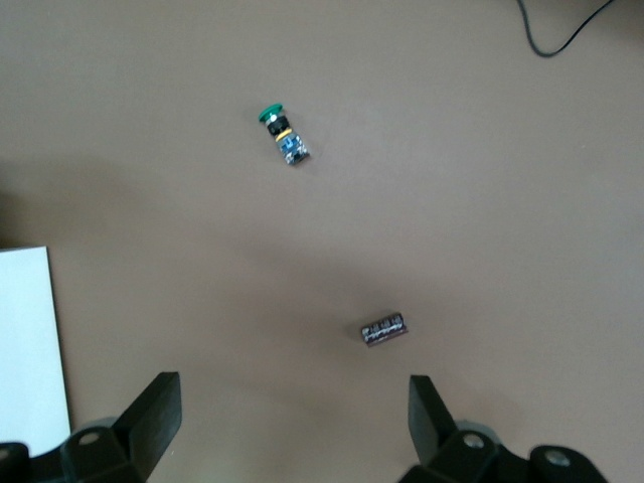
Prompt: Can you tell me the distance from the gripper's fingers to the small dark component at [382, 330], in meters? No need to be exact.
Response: 0.40

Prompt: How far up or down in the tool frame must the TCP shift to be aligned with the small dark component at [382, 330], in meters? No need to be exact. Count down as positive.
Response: 0.11

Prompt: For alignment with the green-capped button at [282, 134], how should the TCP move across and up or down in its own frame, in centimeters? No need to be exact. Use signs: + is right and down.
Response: -4, -16

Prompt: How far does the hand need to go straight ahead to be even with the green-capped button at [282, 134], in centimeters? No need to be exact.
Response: 37

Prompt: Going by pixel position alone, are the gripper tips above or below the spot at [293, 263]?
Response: below

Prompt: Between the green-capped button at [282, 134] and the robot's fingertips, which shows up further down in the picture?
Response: the robot's fingertips

